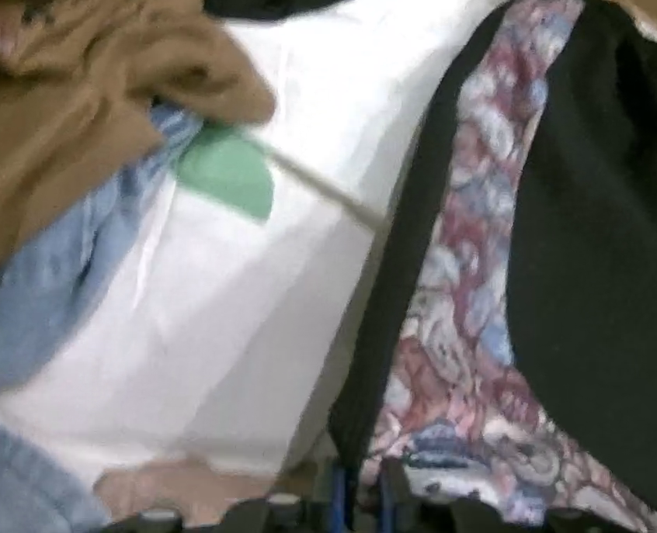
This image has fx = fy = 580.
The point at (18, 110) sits 7.9 inches from the camera.
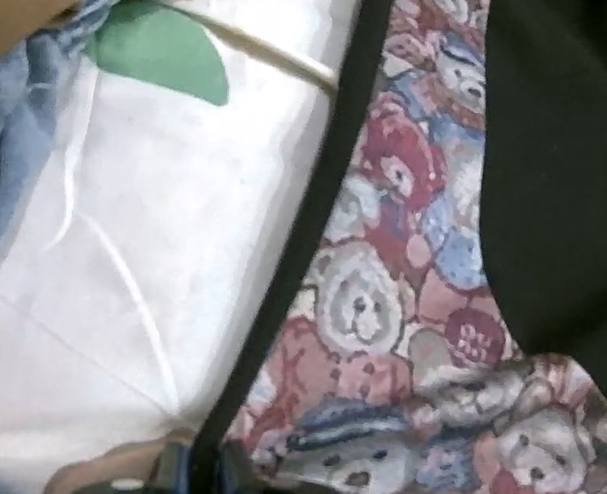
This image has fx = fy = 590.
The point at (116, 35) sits 8.0 inches from the camera.
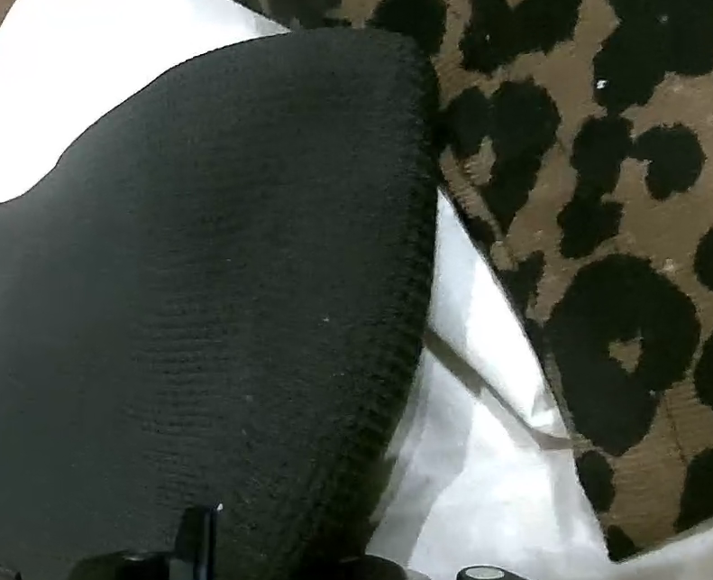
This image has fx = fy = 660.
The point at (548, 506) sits 4.8 inches from the camera.
